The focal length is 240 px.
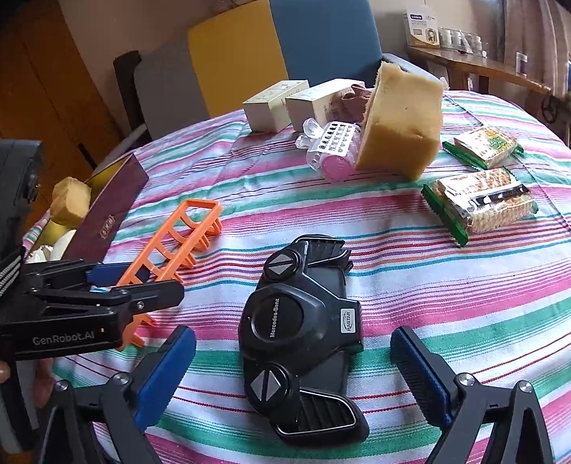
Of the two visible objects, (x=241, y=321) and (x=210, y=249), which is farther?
(x=210, y=249)

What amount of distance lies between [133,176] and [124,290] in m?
0.26

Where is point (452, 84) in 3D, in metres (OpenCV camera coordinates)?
(0.535, -0.504, 0.546)

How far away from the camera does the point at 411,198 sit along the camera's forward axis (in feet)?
0.56

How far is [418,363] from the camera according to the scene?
71 millimetres

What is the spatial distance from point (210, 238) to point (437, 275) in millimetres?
170

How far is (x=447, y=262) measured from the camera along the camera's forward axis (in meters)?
0.12

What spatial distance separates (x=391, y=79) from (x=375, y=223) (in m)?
0.12

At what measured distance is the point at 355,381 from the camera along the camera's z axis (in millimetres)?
95

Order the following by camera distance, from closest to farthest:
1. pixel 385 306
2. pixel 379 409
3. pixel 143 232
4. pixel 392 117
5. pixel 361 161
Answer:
pixel 379 409
pixel 385 306
pixel 392 117
pixel 361 161
pixel 143 232

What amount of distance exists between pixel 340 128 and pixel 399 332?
188mm

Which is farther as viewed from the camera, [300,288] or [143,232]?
[143,232]

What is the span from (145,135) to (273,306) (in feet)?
4.28

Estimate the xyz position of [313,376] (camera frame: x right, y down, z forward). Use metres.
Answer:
(0.011, 0.059, 0.086)

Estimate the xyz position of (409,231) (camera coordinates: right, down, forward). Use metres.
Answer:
(0.083, -0.002, 0.150)

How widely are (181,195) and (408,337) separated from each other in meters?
0.27

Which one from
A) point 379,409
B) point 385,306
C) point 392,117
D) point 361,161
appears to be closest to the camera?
point 379,409

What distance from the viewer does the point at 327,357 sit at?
9.1cm

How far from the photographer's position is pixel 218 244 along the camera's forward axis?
18.8 cm

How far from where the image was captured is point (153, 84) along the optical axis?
2.892 feet

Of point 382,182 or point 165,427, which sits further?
point 382,182

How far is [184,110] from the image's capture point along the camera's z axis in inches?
37.35

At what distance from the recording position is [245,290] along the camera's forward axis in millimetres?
150
